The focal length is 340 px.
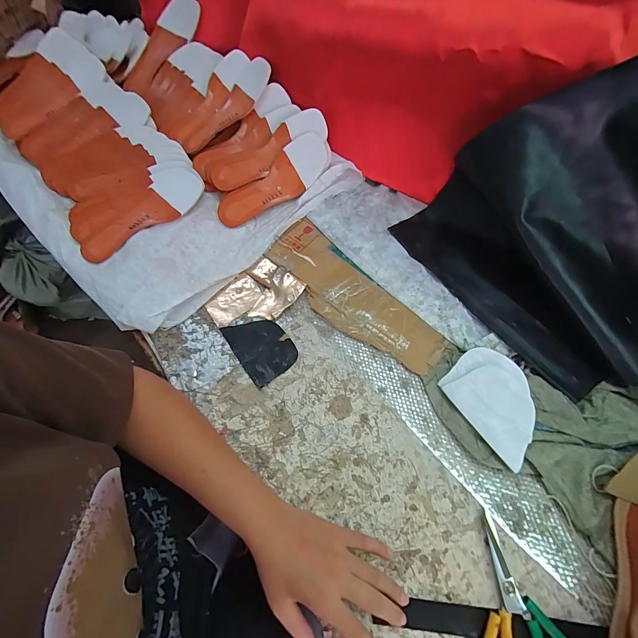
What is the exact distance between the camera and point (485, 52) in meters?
0.442

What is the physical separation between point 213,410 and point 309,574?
0.220 metres

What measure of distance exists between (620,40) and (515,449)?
483 millimetres

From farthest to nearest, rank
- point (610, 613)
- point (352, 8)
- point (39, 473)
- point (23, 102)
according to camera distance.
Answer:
point (23, 102) > point (352, 8) > point (610, 613) > point (39, 473)

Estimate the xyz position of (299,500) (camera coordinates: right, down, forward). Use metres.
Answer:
(-0.024, 0.219, 0.409)

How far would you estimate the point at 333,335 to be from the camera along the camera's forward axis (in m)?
0.515

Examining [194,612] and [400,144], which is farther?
[400,144]

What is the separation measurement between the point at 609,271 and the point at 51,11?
140.8 cm

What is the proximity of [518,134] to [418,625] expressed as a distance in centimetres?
58.7

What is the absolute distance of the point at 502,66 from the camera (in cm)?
45.3

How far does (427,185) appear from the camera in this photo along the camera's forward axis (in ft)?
2.055

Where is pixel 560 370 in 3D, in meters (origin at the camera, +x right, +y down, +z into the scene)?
(0.324, 0.069, 0.463)

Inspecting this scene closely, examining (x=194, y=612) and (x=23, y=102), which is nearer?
(x=194, y=612)

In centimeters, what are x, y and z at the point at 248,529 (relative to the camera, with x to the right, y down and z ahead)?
(-7.5, 22.2, 35.7)

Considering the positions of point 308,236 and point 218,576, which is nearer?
point 218,576

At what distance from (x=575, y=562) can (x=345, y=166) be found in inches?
25.87

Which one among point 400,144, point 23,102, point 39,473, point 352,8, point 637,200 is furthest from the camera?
point 23,102

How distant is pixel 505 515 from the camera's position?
1.346 ft

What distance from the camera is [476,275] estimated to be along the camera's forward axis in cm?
53.7

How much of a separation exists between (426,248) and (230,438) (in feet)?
1.389

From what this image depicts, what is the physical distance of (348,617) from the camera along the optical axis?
0.330m

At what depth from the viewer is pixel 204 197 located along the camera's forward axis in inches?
24.60

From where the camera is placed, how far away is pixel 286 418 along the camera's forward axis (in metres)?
0.456
